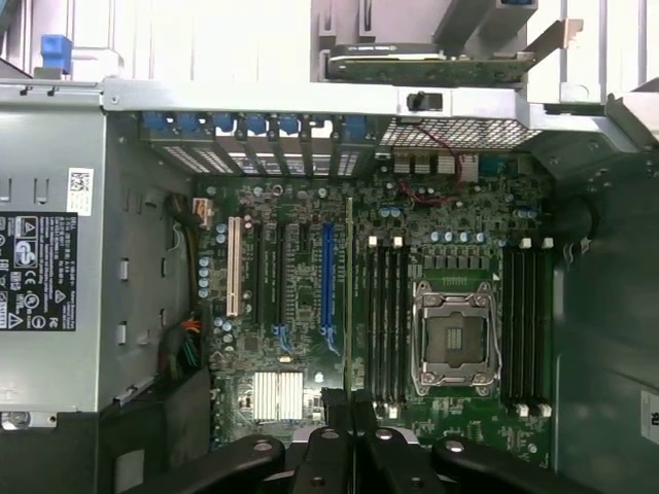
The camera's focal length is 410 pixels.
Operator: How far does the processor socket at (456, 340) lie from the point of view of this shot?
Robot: Around 14.3 inches.
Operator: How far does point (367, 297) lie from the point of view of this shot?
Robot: Around 14.2 inches.
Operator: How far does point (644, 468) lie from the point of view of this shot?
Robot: Around 10.2 inches.
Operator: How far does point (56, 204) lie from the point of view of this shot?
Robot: Around 8.5 inches.
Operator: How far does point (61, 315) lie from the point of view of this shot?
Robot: Around 8.5 inches.
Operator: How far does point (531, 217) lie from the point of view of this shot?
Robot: Around 14.3 inches.
